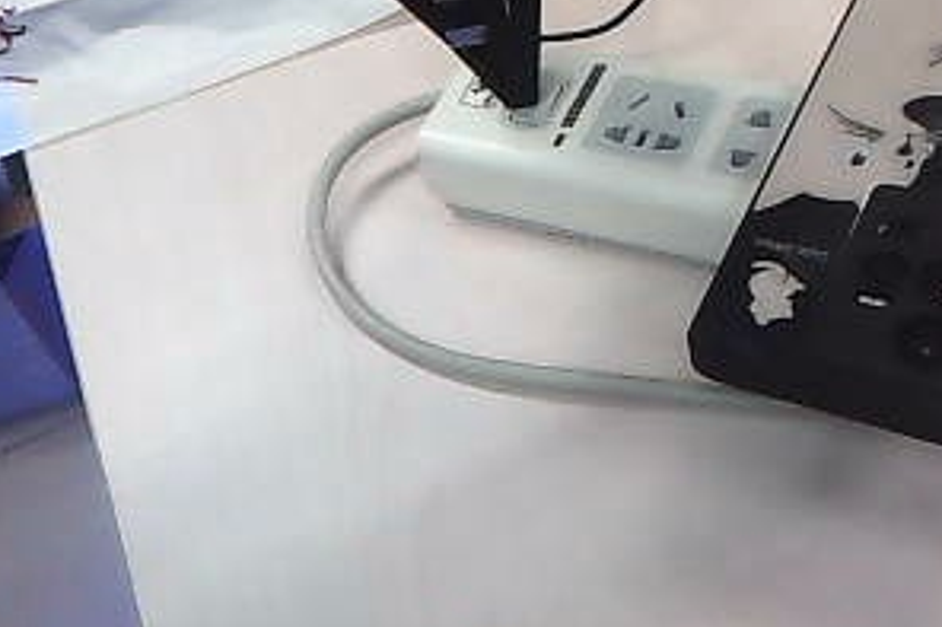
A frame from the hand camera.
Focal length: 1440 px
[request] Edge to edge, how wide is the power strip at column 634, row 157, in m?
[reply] 0.06 meters or so.
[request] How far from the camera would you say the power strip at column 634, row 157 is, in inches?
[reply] I'd say 17 inches.
